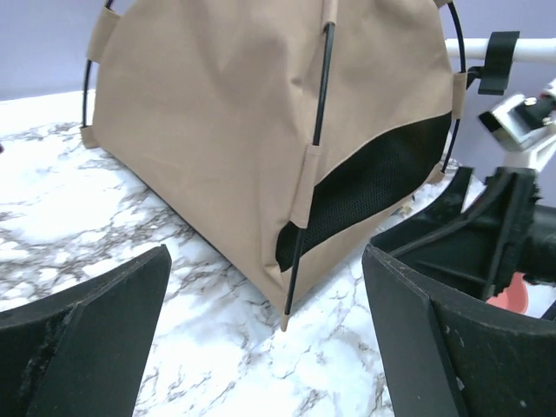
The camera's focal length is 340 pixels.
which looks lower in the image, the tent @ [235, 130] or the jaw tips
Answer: the jaw tips
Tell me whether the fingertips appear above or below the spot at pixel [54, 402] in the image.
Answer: above
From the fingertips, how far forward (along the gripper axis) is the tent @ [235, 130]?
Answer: 19.9 centimetres
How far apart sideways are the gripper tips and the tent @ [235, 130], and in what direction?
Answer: 3.8 centimetres left
